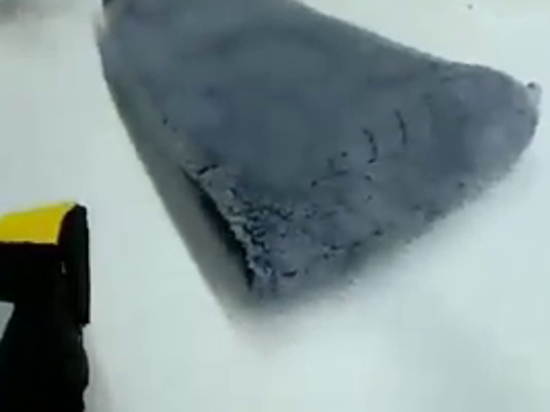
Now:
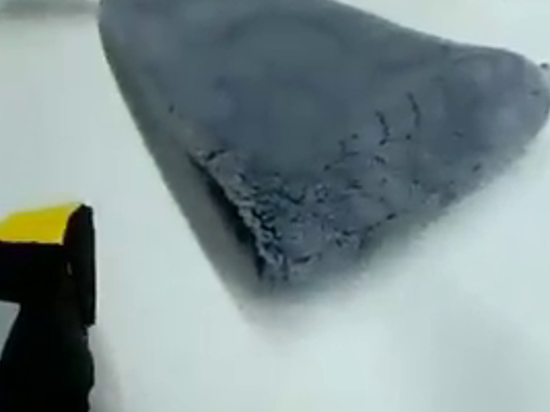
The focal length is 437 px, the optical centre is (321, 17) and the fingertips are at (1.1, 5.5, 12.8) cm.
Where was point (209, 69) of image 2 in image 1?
[201, 79]
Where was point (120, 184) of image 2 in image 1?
[113, 191]
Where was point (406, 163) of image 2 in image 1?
[393, 181]
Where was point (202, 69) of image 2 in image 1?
[195, 79]
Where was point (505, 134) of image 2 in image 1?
[491, 153]
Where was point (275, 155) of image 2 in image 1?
[264, 169]
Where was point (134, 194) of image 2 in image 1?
[127, 202]
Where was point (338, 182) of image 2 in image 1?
[326, 199]
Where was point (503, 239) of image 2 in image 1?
[487, 257]
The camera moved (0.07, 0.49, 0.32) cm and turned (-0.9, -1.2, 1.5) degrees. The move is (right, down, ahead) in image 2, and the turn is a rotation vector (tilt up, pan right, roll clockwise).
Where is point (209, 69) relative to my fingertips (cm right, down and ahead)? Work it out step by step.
Same point in image 1: (201, 79)
Lens distortion: small
Corrected for the turn = (201, 79) rotated by (0.9, 1.2, -1.5) degrees = (213, 75)
Shift in y = 75 − 69 = 6 px, too small to triangulate
Depth by eye ≈ 21.9 cm
Right of the camera ≈ -5.8 cm
Down from the camera ≈ 2.7 cm
Offset = (right, down, depth) − fingertips = (-5.8, 2.7, 21.9) − (1.1, 5.5, 12.8) = (-6.9, -2.8, 9.1) cm
Between the fingers? no
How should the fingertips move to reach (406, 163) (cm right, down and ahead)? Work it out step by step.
Same point in image 1: (393, 181)
Lens distortion: small
Corrected for the turn = (393, 181) rotated by (0.9, 1.2, -1.5) degrees = (406, 172)
Shift in y = 172 − 163 = 9 px, too small to triangulate
Depth by eye ≈ 15.3 cm
Right of the camera ≈ 3.2 cm
Down from the camera ≈ 5.4 cm
Offset = (right, down, depth) − fingertips = (3.2, 5.4, 15.3) − (1.1, 5.5, 12.8) = (2.1, -0.1, 2.5) cm
Between the fingers? no
